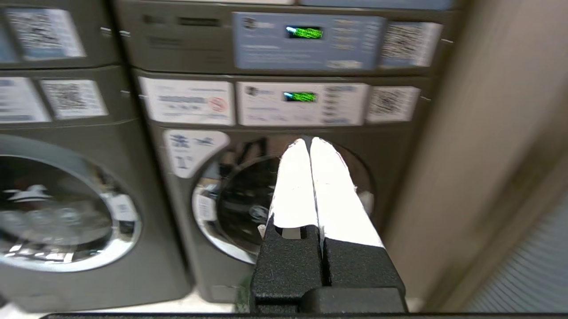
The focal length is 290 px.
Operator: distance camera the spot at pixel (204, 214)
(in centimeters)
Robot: 84.0 centimeters
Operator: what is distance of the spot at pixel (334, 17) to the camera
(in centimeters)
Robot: 53.0 centimeters
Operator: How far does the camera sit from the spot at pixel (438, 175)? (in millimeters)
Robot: 789 millimeters
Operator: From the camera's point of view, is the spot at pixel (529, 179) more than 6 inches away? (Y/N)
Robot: Y
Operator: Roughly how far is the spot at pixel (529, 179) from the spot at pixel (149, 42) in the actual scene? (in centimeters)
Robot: 63.8 centimeters
